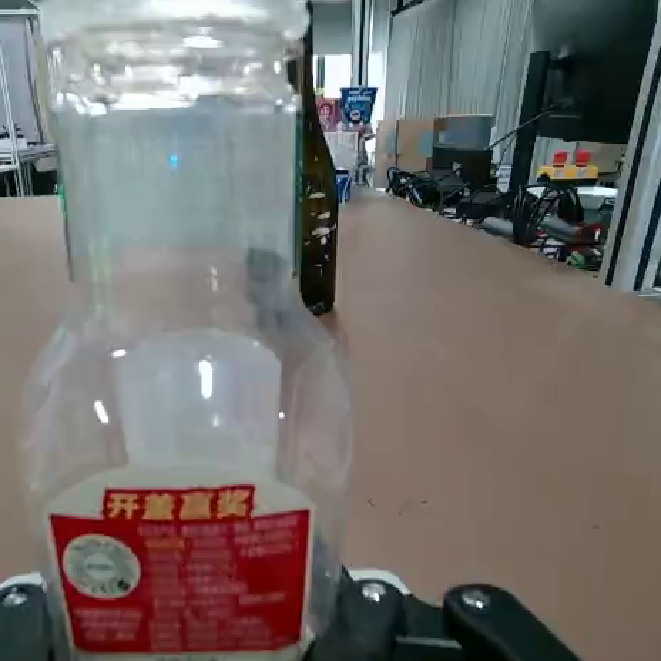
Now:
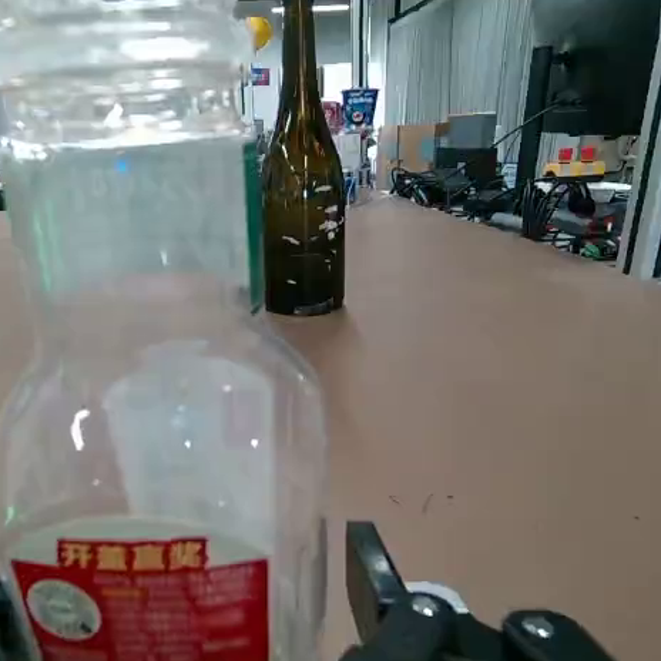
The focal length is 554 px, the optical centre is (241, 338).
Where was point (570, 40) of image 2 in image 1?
[568, 46]
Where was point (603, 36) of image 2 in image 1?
[599, 44]
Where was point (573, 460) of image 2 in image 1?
[541, 470]
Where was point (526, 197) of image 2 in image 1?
[517, 203]
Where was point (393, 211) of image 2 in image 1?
[388, 210]
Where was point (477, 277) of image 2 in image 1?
[465, 283]
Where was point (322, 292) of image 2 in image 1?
[313, 297]
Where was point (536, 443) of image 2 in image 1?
[508, 452]
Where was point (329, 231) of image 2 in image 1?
[322, 237]
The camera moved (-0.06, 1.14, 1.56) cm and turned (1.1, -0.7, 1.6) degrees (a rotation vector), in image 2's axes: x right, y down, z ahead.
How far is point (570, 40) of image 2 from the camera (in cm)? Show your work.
Match in image 1: (568, 46)
Lens distortion: small
Corrected for the turn = (568, 46) rotated by (-1.1, 0.7, -1.6) degrees = (566, 48)
Shift in y = 48 - 40 = 8 px, too small to triangulate
Depth ~ 118.4 cm
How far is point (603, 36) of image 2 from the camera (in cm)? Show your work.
Match in image 1: (599, 44)
Lens distortion: small
Corrected for the turn = (599, 44) rotated by (-1.1, 0.7, -1.6) degrees = (597, 45)
Shift in y = 45 - 36 = 9 px, too small to triangulate
Depth ~ 108.3 cm
